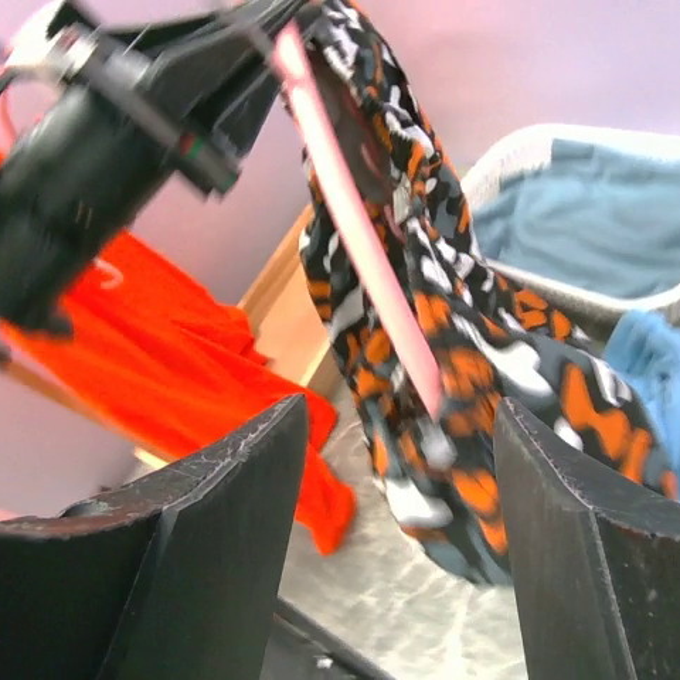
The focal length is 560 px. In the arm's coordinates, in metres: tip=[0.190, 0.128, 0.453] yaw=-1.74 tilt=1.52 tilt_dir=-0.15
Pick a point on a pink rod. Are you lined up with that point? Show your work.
Pink rod: pixel (344, 204)
Spot straight below the gripper: (629, 641)
Error right in the picture ≈ -0.023 m
Error up in the picture ≈ 0.088 m
Picture right, in the arm's axes = (cos(yaw), sin(yaw)) = (cos(-1.74), sin(-1.74)) = (-0.168, -0.986)
Picture up, in the arm's axes = (-sin(yaw), cos(yaw)) = (0.986, -0.168)
Move = error right × picture right + error up × picture up = -0.023 × (-0.168, -0.986) + 0.088 × (0.986, -0.168) = (0.091, 0.008) m
Goal = tip + move = (0.190, 0.128) + (0.091, 0.008) = (0.281, 0.136) m
Distance to move = √(0.091² + 0.008²) = 0.091 m
Lined up (within 0.02 m)? 0.091 ≥ 0.02, so no
